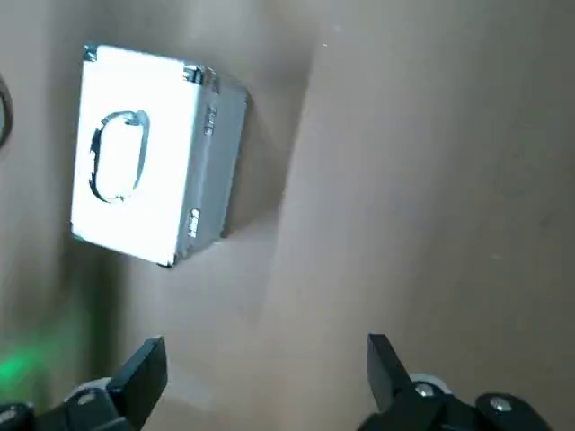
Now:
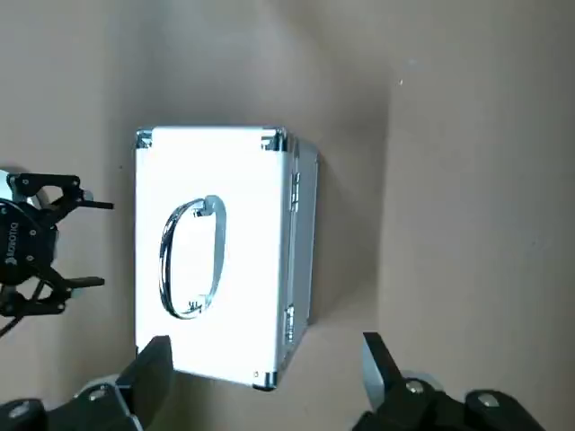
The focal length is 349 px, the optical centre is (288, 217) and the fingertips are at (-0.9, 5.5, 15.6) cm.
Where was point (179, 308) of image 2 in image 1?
[104, 194]
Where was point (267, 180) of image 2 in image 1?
[183, 105]
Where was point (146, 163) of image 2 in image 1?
[91, 75]
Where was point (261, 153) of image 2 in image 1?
[181, 83]
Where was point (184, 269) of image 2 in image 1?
[113, 165]
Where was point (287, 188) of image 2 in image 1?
[199, 114]
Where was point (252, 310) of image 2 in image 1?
[162, 205]
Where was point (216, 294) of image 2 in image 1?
[136, 189]
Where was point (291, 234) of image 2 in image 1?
[202, 153]
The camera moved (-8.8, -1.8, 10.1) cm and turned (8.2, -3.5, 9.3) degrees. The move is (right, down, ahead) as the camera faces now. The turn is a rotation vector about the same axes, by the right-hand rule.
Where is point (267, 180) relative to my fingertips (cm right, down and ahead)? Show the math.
Same point in image 1: (183, 105)
Lens distortion: small
Corrected for the turn = (183, 105) rotated by (-8.2, 3.5, -9.3) degrees = (197, 175)
Shift in x = 197 - 267 = -70 px
Pixels from centre = 197 - 288 = -91 px
Depth = (focal length * move right - pixels from centre * move ahead) / shift = (349 * (-8.8) - (-91) * 10.1) / (-70) = (-3071.2 - (-919.1)) / (-70) = -2152.1 / (-70) = 30.7 cm
Right of the camera = (x - centre x) * depth / focal length = (267 - 288) * 30.7 / 349 = -1.8 cm
Down from the camera = (y - centre y) * depth / focal length = (180 - 217) * 30.7 / 349 = -3.3 cm
Offset = (right, down, depth) - fingertips = (-1.8, -3.3, 30.7) - (-0.9, 5.5, 15.6) = (-0.9, -8.8, 15.1) cm
Would closing now pinch that exact spot? no
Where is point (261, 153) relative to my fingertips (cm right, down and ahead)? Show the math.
Same point in image 1: (181, 83)
Lens distortion: small
Corrected for the turn = (181, 83) rotated by (-8.2, 3.5, -9.3) degrees = (192, 155)
Shift in x = 192 - 261 = -69 px
Pixels from centre = 192 - 288 = -96 px
Depth = (focal length * move right - pixels from centre * move ahead) / shift = (349 * (-8.8) - (-96) * 10.1) / (-69) = (-3071.2 - (-969.6)) / (-69) = -2101.6 / (-69) = 30.5 cm
Right of the camera = (x - centre x) * depth / focal length = (261 - 288) * 30.5 / 349 = -2.4 cm
Down from the camera = (y - centre y) * depth / focal length = (153 - 217) * 30.5 / 349 = -5.6 cm
Offset = (right, down, depth) - fingertips = (-2.4, -5.6, 30.5) - (-0.9, 5.5, 15.6) = (-1.5, -11.1, 14.9) cm
Would closing now pinch that exact spot? no
